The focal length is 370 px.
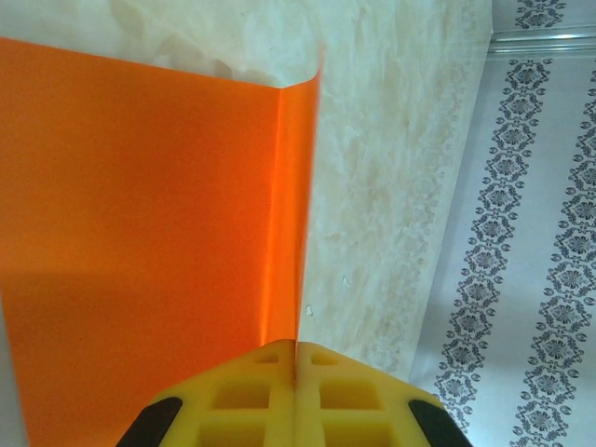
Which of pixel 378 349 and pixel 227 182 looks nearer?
pixel 227 182

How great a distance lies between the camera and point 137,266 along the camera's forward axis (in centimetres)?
10.1

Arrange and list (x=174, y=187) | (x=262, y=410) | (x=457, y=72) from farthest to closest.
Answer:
(x=457, y=72) → (x=174, y=187) → (x=262, y=410)

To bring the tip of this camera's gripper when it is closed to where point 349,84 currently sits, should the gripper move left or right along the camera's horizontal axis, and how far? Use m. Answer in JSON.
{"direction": "right", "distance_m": 0.032}

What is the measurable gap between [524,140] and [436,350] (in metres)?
0.423

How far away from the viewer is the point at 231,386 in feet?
0.236

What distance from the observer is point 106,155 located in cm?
8.9

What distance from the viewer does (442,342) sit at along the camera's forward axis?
0.677m

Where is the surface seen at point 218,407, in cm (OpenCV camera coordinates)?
(-1.4, 3.4, 6.9)

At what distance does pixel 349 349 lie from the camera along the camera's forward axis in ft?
0.996

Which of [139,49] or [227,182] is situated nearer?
[139,49]

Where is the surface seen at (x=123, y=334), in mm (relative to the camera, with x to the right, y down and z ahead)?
(-47, 30, 102)

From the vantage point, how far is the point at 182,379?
0.407 ft

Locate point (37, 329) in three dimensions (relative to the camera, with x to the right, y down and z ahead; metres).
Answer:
(-0.059, 0.024, 0.085)

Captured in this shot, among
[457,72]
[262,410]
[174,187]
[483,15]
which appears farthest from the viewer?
[483,15]

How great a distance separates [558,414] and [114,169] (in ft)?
2.454

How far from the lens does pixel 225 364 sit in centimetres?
7.7

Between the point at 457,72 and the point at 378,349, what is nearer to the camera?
the point at 378,349

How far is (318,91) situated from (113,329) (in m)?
0.137

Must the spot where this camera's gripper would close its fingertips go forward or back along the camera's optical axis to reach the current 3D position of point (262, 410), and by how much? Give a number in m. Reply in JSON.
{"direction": "back", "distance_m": 0.033}

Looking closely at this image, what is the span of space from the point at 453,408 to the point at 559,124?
1.781ft

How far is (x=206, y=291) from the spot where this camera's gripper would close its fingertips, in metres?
0.045

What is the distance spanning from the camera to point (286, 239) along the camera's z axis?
0.149m

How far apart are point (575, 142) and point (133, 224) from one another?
772mm

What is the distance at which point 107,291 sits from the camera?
0.315 ft

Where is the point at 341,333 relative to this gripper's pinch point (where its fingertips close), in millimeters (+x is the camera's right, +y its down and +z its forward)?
(37, 47, 185)
